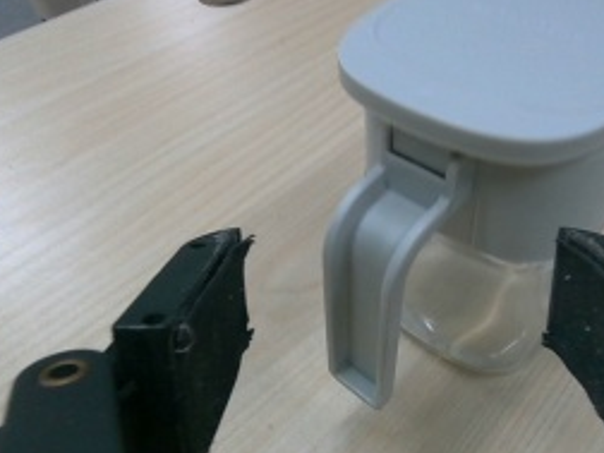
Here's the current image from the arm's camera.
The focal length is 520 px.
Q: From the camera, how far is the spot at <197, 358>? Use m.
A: 0.080 metres
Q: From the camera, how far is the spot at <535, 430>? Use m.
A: 0.167 metres
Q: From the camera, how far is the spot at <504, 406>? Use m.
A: 0.174 metres
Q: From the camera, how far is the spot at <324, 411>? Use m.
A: 0.182 metres
